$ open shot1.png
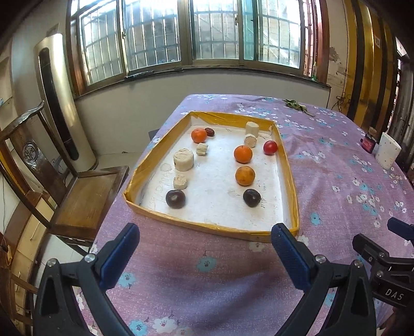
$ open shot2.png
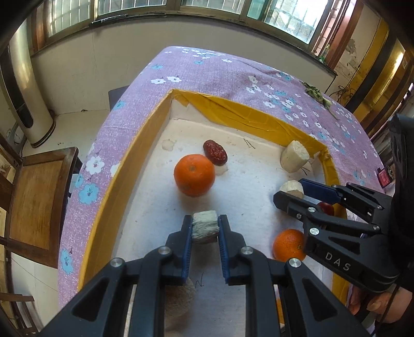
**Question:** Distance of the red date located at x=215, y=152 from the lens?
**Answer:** about 15.8cm

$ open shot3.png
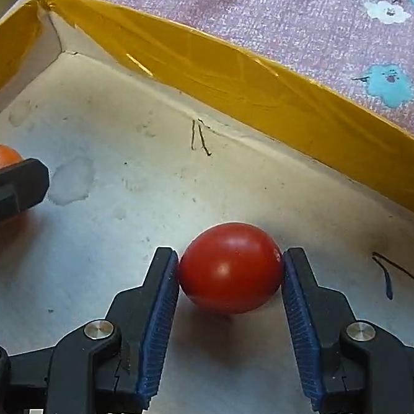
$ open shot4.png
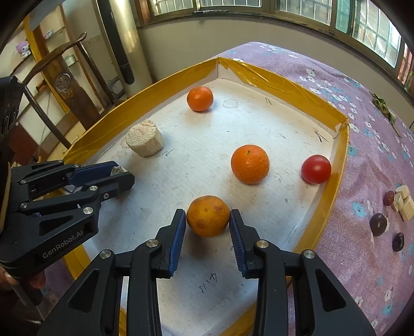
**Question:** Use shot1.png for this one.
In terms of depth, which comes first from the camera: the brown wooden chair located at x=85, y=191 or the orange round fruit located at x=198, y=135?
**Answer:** the orange round fruit

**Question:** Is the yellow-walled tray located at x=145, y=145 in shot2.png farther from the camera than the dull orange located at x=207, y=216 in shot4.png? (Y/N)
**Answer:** Y

